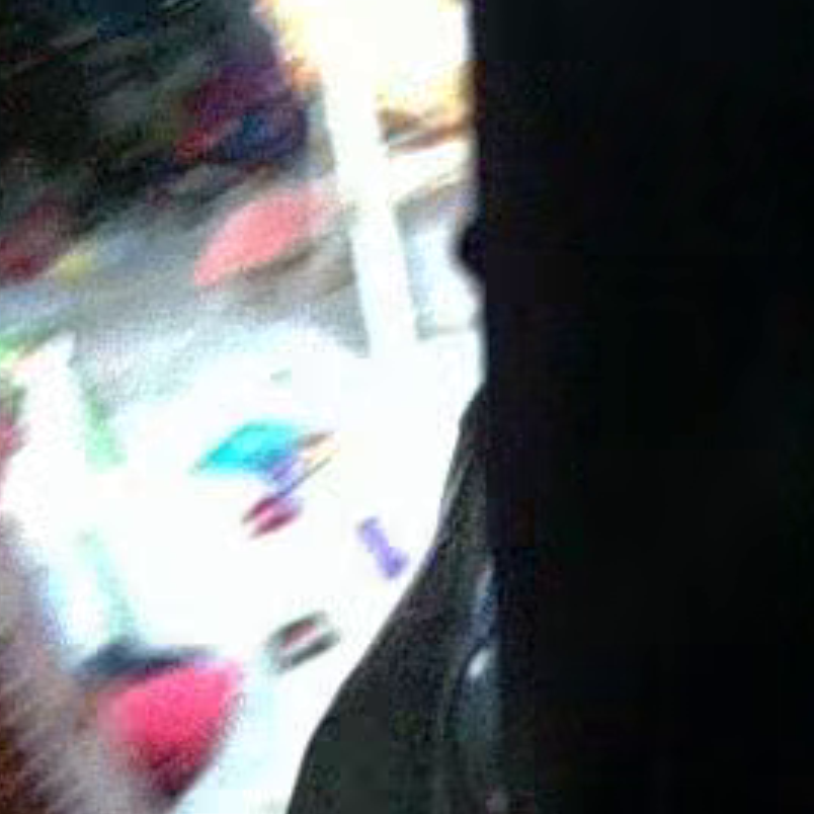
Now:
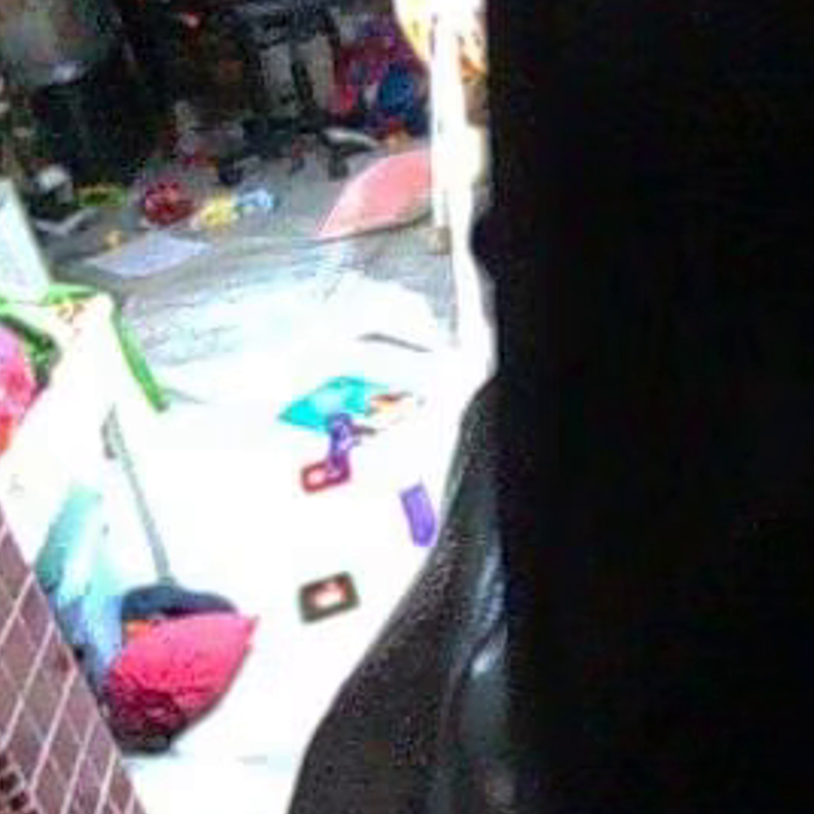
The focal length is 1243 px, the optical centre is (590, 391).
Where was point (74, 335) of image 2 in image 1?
[30, 387]
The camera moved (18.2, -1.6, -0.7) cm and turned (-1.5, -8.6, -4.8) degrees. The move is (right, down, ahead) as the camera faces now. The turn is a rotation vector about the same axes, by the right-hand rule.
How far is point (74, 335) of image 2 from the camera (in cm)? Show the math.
Match in image 1: (30, 387)
Lens distortion: small
Without the rotation = (30, 387) rotated by (1.5, 8.6, 4.8) degrees = (245, 319)
Disparity in x = 245 - 74 = 171 px
Pixels from centre = 245 - 590 = -345 px
Depth = (focal length × move right - pixels from centre × move ahead) / disparity = (1243 × 18.2 - (-345) × (-0.7)) / 171 = (22622.6 - 241.5) / 171 = 22381.1 / 171 = 130.9 cm
